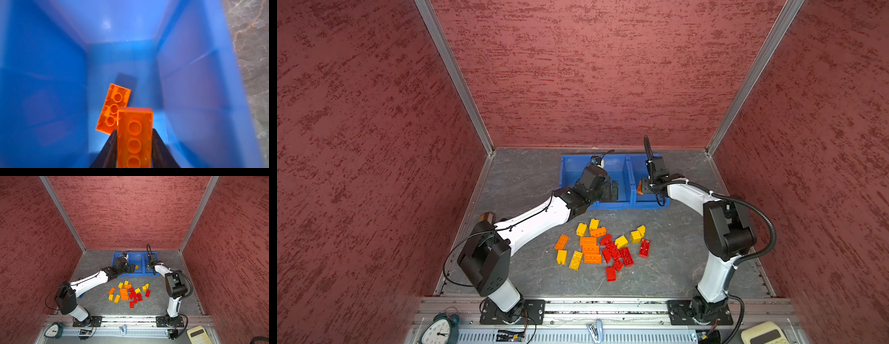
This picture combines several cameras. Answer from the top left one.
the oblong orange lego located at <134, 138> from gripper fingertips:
1.7 centimetres
